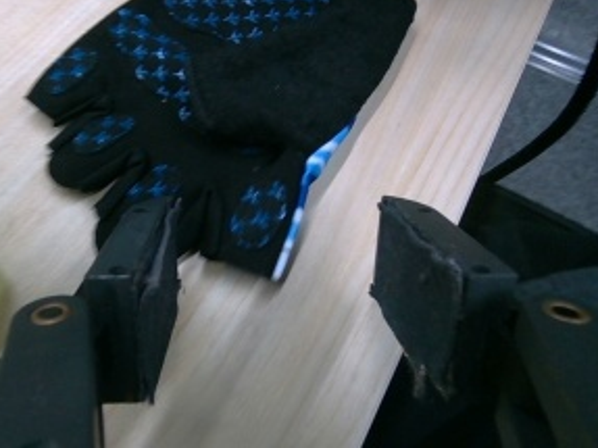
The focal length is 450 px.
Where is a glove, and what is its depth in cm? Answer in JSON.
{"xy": [209, 88], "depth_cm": 13.0}
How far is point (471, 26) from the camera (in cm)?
16.7
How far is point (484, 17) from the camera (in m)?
0.17
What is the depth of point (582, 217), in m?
0.80
